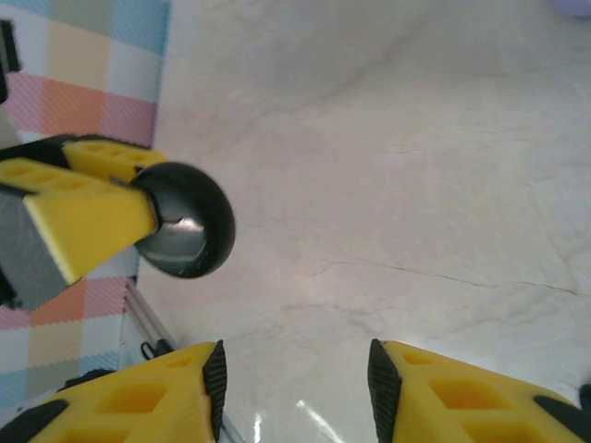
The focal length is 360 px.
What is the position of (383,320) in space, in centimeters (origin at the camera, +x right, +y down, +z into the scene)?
(6.3, 7.1, 26.1)

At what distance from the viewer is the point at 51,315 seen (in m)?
0.664

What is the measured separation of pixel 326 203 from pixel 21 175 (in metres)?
0.217

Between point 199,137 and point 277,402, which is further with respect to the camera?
point 199,137

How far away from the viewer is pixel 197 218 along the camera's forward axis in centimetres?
13.1

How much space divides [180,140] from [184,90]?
0.244 ft

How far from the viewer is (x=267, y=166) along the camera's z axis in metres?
0.374

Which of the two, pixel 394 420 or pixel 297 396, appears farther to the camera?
pixel 297 396

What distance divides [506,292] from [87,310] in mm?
740

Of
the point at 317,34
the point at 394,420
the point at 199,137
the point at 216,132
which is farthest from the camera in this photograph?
the point at 199,137

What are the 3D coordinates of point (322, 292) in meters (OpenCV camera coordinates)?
(0.023, 0.060, 0.308)

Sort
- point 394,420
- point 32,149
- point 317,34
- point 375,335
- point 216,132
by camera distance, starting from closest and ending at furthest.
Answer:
point 394,420 < point 32,149 < point 375,335 < point 317,34 < point 216,132

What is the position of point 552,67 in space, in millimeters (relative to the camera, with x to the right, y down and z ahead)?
(132, -79, 187)

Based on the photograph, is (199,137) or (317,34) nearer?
(317,34)

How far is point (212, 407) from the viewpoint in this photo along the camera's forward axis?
8.2cm

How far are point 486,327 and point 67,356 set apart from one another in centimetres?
77.3

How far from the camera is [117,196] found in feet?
0.417

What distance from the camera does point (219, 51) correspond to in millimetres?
458

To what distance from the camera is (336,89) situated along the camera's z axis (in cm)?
30.2

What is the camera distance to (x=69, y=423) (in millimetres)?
56

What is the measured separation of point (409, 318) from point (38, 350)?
2.359ft

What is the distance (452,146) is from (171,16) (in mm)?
555

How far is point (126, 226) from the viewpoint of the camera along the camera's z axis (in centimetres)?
13.1
